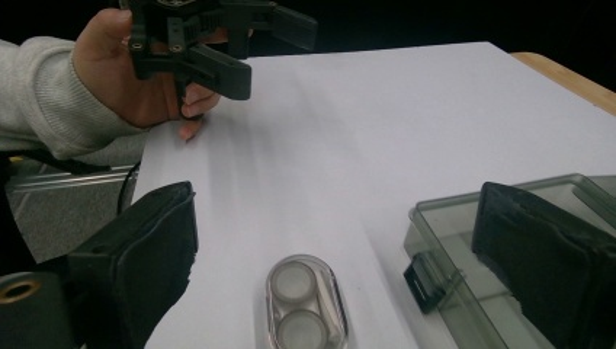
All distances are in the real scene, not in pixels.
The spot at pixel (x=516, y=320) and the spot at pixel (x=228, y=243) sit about 18.3 centimeters from each other.
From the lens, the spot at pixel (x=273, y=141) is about 30.1 centimeters away.
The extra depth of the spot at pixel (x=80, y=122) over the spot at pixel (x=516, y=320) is 9.8 centimeters.
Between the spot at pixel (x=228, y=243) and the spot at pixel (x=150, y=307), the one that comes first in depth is the spot at pixel (x=150, y=307).
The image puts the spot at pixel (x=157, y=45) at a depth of 20.8 centimeters.
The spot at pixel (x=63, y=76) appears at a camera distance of 25.8 centimeters.
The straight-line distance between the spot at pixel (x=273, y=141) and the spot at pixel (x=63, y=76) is 18.2 centimeters.
